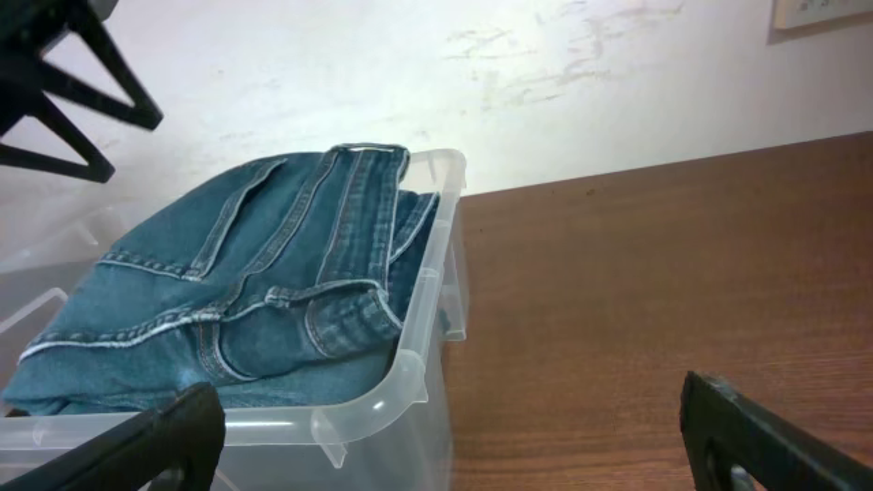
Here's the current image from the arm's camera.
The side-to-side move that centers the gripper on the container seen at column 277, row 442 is 54 mm to the left.
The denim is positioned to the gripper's left.
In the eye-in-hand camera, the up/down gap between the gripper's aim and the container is 55 mm down.
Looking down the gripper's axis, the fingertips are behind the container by 38 mm.
